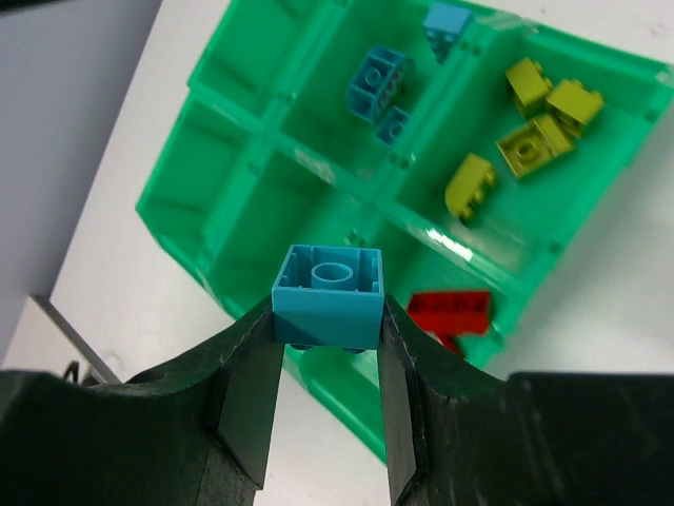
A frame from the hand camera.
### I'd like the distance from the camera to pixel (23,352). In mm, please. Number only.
631

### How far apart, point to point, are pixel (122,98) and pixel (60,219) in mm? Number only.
208

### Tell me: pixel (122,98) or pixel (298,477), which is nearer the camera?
pixel (298,477)

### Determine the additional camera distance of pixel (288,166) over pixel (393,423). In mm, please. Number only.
280

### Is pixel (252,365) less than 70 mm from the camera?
No.

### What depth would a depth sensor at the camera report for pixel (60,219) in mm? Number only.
626

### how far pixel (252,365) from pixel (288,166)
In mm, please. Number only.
294

